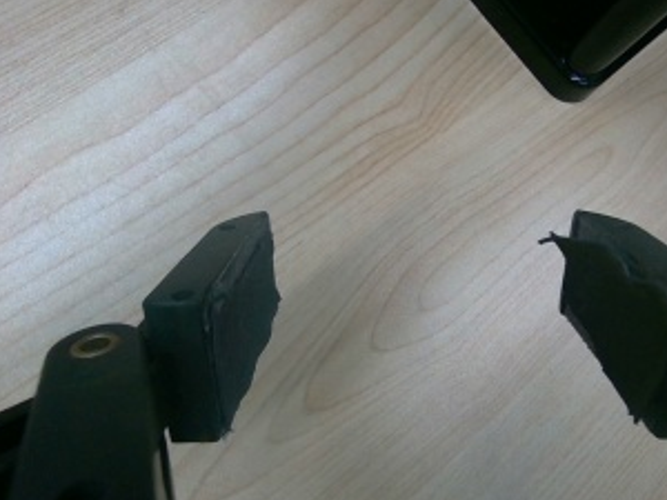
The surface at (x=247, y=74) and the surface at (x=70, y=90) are 5.9 cm apart.
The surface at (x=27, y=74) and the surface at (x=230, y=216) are 8.2 cm apart.
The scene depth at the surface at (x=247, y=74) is 17.9 cm.
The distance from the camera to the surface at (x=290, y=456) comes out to 15.9 cm.
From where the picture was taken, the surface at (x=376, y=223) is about 17.4 cm away.
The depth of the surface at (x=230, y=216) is 17.0 cm.
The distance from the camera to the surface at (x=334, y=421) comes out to 16.1 cm.
